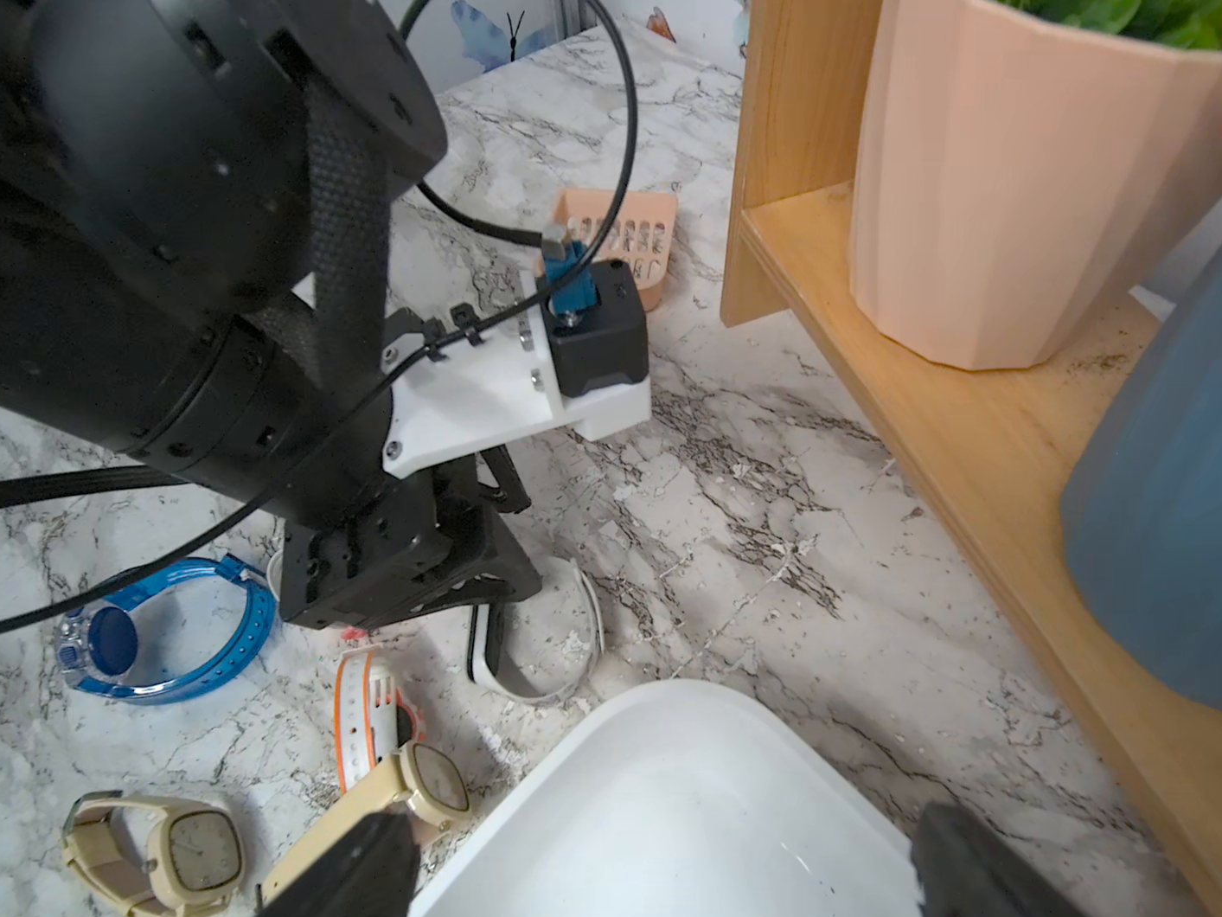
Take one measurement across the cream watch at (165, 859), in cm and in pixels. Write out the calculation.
True span ≈ 6.9 cm
Endpoints: (63, 845), (242, 870)
Span in pixels = sqrt((242 - 63)^2 + (870 - 845)^2) = 181 px
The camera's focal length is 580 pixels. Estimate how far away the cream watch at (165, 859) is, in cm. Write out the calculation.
Depth = focal length * true span / span in pixels = 580 * 6.9 / 181 = 22.1 cm
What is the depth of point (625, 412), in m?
0.190
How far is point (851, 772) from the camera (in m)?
0.248
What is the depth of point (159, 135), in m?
0.096
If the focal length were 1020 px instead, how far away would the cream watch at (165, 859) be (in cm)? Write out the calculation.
Depth = focal length * true span / span in pixels = 1020 * 6.9 / 181 = 38.9 cm
